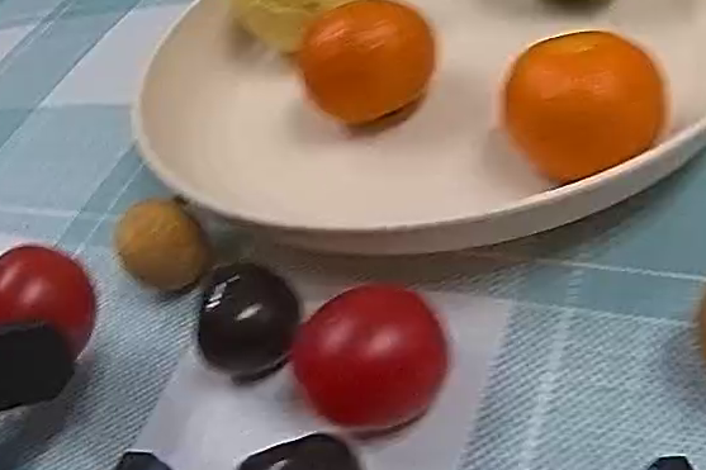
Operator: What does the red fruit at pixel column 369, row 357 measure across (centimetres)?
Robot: About 3.0 cm.
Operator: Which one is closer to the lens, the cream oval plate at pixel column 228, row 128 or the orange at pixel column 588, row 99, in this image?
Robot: The orange.
